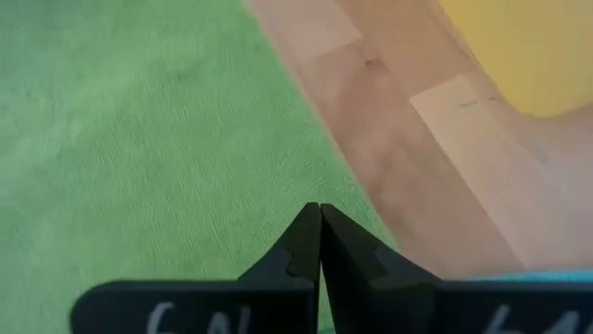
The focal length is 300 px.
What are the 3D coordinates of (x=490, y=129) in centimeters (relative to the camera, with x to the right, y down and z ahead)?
(10.2, -2.0, 15.8)

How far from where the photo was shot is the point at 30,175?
158 millimetres

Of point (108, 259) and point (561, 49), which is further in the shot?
point (561, 49)

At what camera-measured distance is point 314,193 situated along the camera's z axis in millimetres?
150

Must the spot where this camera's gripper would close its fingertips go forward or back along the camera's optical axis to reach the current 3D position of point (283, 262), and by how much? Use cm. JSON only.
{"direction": "back", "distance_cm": 4.4}

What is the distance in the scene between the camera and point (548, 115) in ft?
0.520

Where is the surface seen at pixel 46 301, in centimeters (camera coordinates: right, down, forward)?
(-11.6, 6.2, 13.8)

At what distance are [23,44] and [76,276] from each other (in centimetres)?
15.3

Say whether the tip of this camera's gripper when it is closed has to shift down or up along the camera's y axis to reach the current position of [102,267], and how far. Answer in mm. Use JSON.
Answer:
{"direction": "down", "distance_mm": 29}

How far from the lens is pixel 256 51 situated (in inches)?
7.06

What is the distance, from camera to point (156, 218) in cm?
14.8

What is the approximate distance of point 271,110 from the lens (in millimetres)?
166

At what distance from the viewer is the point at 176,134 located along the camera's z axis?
0.535 ft

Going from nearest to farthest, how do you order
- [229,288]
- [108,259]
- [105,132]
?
[229,288]
[108,259]
[105,132]

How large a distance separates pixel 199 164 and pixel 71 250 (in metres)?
0.073

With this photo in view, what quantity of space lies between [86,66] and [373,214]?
18.8 centimetres

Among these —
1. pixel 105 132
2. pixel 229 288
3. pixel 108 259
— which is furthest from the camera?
pixel 105 132

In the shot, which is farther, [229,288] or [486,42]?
[486,42]

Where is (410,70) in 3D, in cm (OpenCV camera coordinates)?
(6.5, -5.6, 17.2)

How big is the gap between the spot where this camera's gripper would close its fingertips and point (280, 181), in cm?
4.9

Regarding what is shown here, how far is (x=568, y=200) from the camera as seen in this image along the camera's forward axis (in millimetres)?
144

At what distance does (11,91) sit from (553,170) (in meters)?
0.303

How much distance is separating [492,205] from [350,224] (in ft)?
0.327

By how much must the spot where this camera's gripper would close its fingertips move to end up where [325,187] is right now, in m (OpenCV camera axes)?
(0.003, -0.008, 0.041)

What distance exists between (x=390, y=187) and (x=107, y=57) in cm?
18.3

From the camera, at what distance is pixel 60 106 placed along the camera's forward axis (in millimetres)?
172

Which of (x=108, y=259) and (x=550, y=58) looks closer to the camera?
(x=108, y=259)
